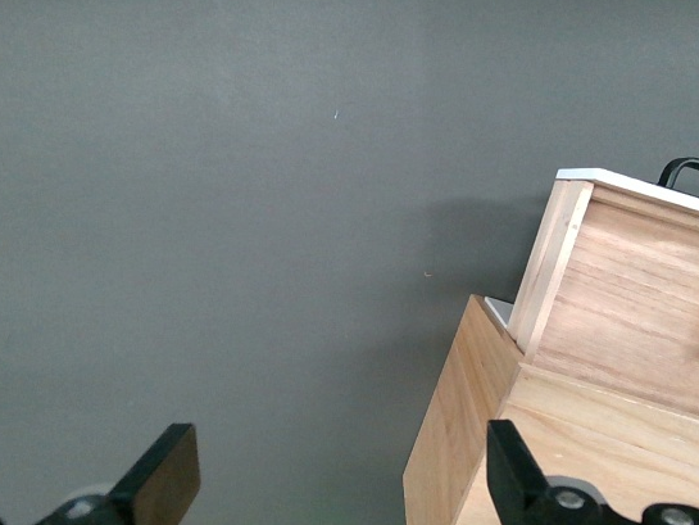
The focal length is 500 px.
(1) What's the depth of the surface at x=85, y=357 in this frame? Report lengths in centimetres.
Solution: 62.7
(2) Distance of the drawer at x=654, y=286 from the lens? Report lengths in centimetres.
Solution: 42.9
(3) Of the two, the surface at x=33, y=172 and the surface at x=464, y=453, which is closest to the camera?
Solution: surface at x=464, y=453
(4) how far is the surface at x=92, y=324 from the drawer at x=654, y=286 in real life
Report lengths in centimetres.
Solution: 61.6
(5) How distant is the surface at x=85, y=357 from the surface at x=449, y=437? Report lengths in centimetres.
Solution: 45.1
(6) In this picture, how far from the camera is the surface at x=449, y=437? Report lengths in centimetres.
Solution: 49.0
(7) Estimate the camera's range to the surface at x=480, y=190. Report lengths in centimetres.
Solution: 55.3
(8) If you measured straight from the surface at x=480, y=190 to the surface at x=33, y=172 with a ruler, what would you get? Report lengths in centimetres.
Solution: 50.5
